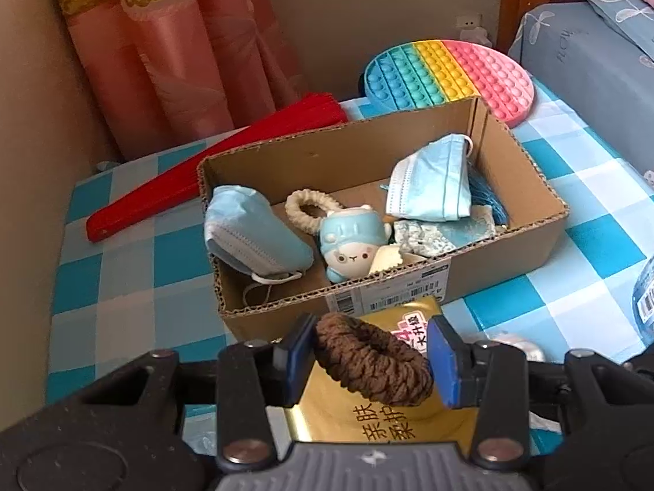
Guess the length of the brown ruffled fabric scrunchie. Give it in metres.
Probably 0.041 m.
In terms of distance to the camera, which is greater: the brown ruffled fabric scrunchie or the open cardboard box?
The open cardboard box, it's more distant.
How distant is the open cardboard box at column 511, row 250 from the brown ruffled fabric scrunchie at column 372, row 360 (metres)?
Approximately 0.173 m.
